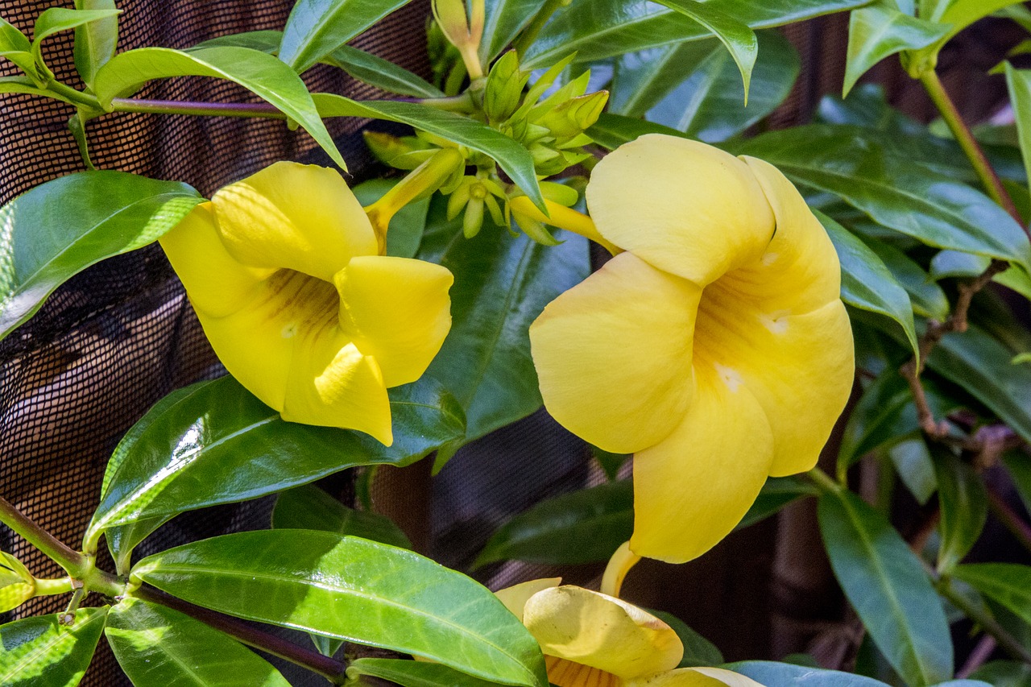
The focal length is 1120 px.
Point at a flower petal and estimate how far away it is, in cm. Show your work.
Position in the image: (702, 471)
Edge pixels: (657, 558), (743, 385)
Span in the image = √((743 - 657)² + (558 - 385)²) = 193 px
Real span ≈ 4.7 cm
Depth = focal length × real span / span in the image = 1120 × 4.7 / 193 = 27.3 cm
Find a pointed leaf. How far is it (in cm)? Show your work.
Position in the image: (219, 67)
Edge pixels: (111, 59), (313, 104)
Span in the image = √((313 - 111)² + (104 - 59)²) = 207 px
Real span ≈ 4.5 cm
Depth = focal length × real span / span in the image = 1120 × 4.5 / 207 = 24.3 cm
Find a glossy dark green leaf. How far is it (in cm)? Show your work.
Position in the image: (247, 451)
Edge pixels: (105, 482), (461, 411)
Span in the image = √((461 - 105)² + (482 - 411)²) = 363 px
Real span ≈ 8.9 cm
Depth = focal length × real span / span in the image = 1120 × 8.9 / 363 = 27.5 cm
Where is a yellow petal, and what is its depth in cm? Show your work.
Position in the image: (619, 353)
Edge pixels: (598, 444), (639, 259)
Span in the image = √((639 - 598)² + (444 - 259)²) = 189 px
Real span ≈ 4.3 cm
Depth = focal length × real span / span in the image = 1120 × 4.3 / 189 = 25.5 cm
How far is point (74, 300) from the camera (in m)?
0.304
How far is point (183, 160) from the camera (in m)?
0.336
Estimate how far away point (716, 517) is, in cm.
27.2
